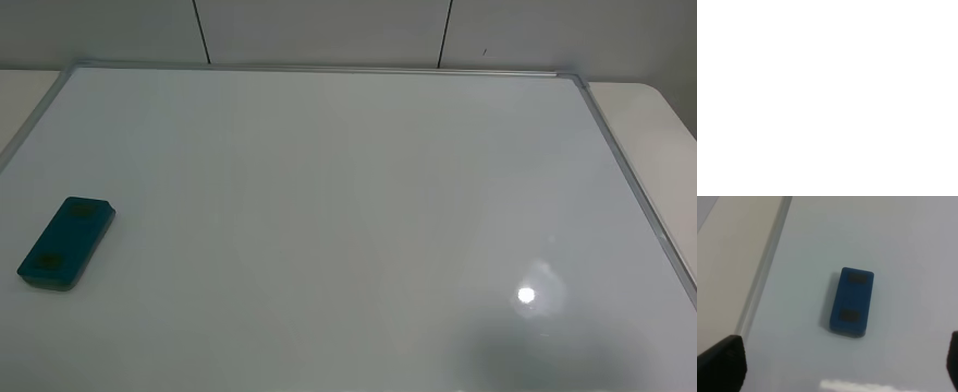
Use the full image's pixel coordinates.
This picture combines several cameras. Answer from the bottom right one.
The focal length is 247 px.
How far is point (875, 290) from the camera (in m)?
0.399
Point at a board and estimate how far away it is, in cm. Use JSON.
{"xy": [901, 245], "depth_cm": 44.3}
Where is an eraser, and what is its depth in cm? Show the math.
Position in the image: (852, 301)
Edges: (834, 299), (869, 306)
Size in pixels = √((869 − 834)² + (306 − 299)²) = 36 px
Actual size ≈ 5.1 cm
Depth = focal length × actual size / size in pixels = 247 × 5.1 / 36 = 35.0 cm
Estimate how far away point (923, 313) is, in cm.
38.2
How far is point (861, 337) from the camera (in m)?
0.365
